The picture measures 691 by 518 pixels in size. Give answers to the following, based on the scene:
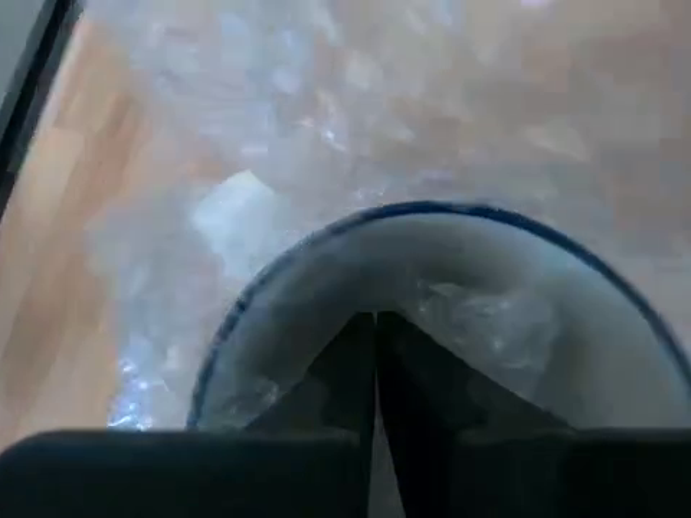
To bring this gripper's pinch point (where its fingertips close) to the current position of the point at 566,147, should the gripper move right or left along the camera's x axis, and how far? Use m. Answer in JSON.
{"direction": "right", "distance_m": 0.091}

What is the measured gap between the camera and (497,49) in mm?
226

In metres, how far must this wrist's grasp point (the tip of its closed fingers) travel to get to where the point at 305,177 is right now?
0.112

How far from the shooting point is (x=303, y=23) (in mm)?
226

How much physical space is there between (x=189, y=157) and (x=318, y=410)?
0.554ft

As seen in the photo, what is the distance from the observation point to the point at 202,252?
0.192 m

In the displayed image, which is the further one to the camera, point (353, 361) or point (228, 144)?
point (228, 144)

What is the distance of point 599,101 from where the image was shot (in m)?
0.220

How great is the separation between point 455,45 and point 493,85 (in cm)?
2.8

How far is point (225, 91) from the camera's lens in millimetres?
214

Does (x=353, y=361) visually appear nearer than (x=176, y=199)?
Yes

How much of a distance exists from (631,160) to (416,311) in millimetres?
158

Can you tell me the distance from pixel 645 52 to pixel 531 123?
0.072 m

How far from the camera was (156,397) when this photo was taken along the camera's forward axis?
0.175 m

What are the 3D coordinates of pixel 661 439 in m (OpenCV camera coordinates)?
(0.024, 0.014, 0.036)

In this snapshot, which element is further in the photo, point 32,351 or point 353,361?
point 32,351

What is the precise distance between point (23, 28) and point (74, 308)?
143 millimetres

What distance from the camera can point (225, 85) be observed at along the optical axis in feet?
0.705

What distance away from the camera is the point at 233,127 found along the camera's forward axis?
0.209 m

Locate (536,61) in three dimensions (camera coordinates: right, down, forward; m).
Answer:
(0.091, -0.095, 0.225)

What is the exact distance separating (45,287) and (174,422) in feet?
0.253

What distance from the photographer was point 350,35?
8.87 inches

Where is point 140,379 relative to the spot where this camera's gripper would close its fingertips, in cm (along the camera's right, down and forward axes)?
(-8.7, 2.7, 6.8)

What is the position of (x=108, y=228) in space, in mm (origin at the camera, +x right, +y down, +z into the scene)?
(-99, -13, 194)

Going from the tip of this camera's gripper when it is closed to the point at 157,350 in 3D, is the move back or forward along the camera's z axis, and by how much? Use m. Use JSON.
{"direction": "forward", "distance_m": 0.071}
